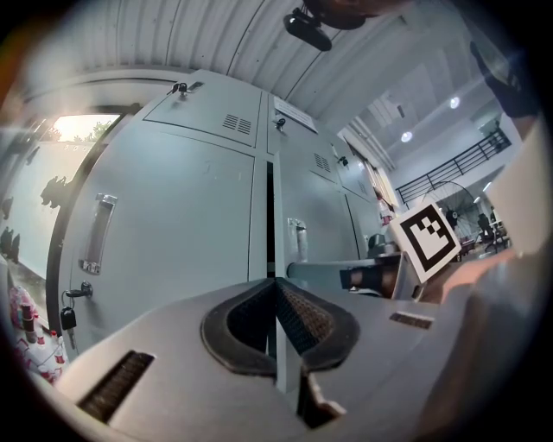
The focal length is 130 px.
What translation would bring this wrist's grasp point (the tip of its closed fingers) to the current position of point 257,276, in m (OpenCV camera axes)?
(-0.034, 0.032, 0.069)

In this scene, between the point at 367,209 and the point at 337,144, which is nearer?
the point at 367,209

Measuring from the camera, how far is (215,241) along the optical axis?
0.555ft

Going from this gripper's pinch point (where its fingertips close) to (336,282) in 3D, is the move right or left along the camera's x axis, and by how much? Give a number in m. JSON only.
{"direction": "right", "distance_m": 0.053}

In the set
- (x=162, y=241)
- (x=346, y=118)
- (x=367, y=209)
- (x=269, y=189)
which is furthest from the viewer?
(x=346, y=118)

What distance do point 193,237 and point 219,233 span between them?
37 millimetres

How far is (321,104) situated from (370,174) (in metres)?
3.701

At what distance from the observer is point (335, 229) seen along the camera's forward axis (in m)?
0.310

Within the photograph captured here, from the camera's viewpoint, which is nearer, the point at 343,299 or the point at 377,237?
the point at 343,299

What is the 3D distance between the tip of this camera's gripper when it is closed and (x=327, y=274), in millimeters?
49

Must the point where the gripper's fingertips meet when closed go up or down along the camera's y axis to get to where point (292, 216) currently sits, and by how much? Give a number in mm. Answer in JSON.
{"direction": "up", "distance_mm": 57}

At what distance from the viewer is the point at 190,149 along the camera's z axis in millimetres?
194

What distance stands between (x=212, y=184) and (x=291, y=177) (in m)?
0.176

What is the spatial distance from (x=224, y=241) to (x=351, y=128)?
479.0 cm

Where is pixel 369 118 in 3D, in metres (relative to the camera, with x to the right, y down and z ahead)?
(2.892, -3.065, 2.901)

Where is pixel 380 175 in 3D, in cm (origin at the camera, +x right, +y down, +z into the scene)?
(446.5, -180.9, 450.9)

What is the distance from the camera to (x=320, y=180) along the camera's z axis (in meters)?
0.355

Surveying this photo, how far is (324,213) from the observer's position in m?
0.309

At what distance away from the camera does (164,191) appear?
153mm

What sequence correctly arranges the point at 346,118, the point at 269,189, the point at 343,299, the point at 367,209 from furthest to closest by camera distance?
1. the point at 346,118
2. the point at 367,209
3. the point at 269,189
4. the point at 343,299

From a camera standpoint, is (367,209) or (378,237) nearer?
(378,237)

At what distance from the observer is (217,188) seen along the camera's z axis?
197mm

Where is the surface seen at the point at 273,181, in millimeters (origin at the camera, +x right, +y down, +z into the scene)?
(-3, -75, 262)

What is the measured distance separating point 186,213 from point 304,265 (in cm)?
17.0

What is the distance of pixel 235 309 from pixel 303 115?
0.718 meters

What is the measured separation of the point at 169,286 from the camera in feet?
0.397

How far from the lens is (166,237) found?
5.43 inches
